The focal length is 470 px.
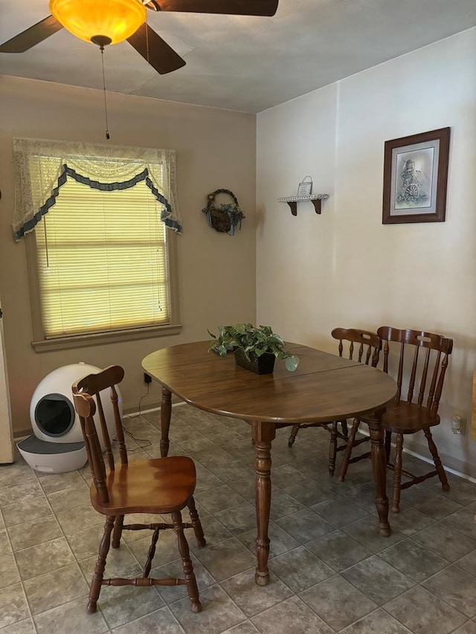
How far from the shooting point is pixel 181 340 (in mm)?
4188

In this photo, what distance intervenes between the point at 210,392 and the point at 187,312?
6.92 feet

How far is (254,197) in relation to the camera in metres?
4.41

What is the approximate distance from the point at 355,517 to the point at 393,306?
4.65 feet

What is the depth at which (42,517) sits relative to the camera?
8.28 ft

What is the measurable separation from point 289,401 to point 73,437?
1.73 m

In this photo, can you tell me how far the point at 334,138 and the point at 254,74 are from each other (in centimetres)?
75

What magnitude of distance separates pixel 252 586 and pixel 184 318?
2.51 meters

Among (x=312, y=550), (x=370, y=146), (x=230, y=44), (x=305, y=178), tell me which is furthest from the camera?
(x=305, y=178)

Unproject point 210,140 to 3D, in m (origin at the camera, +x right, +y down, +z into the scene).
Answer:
(-0.24, -1.53, 4.09)

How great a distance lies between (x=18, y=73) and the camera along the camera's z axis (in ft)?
10.3

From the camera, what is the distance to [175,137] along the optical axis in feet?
12.8

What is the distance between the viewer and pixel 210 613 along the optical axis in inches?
72.9

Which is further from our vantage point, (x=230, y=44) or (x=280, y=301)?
(x=280, y=301)

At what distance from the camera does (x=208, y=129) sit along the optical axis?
4055 millimetres

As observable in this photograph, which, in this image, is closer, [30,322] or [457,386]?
[457,386]

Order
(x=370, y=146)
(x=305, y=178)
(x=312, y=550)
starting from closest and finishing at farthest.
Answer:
(x=312, y=550) < (x=370, y=146) < (x=305, y=178)

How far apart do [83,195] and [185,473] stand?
7.91 feet

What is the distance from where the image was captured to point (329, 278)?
3.71m

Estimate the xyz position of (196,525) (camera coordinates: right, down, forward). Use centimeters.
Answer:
(-19, 95, 214)

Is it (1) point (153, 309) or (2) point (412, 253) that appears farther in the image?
(1) point (153, 309)

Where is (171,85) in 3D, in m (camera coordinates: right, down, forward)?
(-0.49, -1.69, 3.44)

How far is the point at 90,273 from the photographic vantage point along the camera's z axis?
3.67 metres
